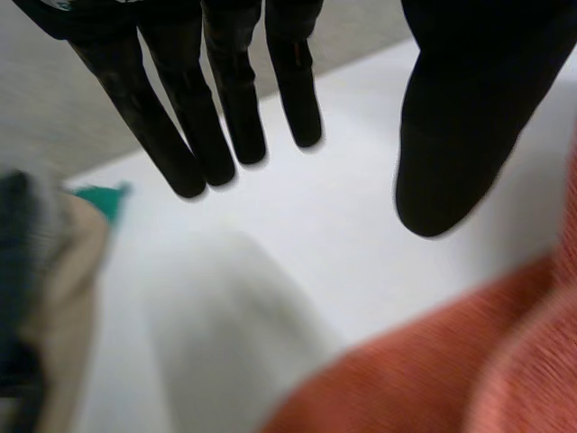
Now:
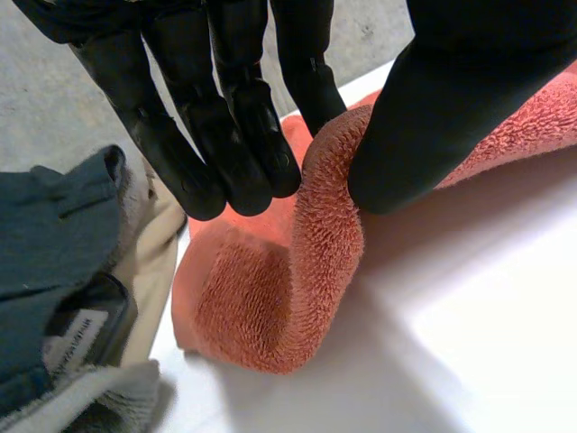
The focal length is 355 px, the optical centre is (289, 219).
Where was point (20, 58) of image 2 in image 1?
out of view
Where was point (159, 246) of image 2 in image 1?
[73, 290]
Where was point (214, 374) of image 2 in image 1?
out of view
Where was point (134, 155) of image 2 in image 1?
[45, 176]
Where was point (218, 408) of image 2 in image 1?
out of view
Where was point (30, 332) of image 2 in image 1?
out of view
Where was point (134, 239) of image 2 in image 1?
[46, 283]
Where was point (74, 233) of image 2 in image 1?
out of view
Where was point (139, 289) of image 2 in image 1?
[54, 350]
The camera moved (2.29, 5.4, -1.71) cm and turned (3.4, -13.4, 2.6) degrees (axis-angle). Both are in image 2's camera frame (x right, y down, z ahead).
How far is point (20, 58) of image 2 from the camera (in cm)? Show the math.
Match in image 1: out of view, so can't triangulate
Depth ≈ 52.8 cm
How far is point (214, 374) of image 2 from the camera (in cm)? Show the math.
Match in image 1: out of view, so can't triangulate
Depth ≈ 19.3 cm
